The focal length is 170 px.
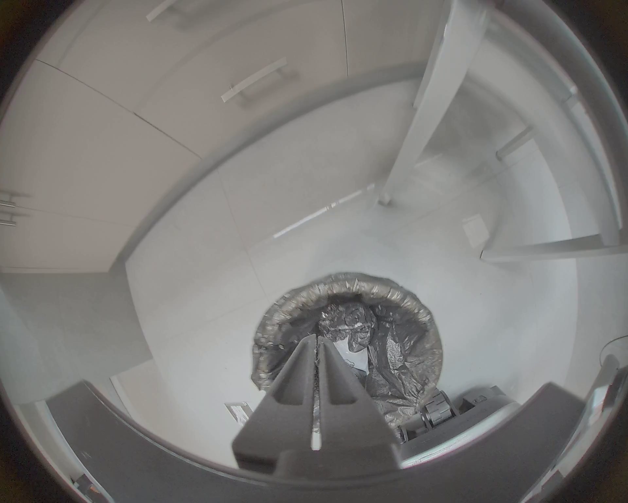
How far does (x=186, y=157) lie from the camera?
0.349 metres

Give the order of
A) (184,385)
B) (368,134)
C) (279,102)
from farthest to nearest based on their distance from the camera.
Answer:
(184,385) > (368,134) > (279,102)

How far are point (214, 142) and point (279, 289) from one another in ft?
1.426

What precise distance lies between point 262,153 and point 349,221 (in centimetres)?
34.6

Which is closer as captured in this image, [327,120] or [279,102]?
[279,102]

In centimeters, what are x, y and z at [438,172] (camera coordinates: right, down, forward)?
(34.9, -22.1, 38.1)

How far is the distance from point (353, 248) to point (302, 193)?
19.9 cm

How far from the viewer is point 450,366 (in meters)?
0.345

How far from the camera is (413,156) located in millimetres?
199

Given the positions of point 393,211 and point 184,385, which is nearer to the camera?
point 393,211

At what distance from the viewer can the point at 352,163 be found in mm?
425

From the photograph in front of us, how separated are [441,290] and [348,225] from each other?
298mm

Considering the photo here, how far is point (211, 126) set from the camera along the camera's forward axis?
0.310 meters

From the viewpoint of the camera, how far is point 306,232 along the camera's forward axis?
0.439m

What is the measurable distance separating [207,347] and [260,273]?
1.162ft

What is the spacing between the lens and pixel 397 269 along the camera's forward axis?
15.50 inches

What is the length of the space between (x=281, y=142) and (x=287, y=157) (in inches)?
2.51

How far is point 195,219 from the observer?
0.511 meters

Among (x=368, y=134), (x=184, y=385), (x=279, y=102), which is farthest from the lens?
(x=184, y=385)

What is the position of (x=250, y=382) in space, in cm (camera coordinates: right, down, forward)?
(-20.9, 42.9, 44.7)

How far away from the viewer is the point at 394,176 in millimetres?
273

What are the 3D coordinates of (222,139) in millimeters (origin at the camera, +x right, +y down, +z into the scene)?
(-244, -296, 367)
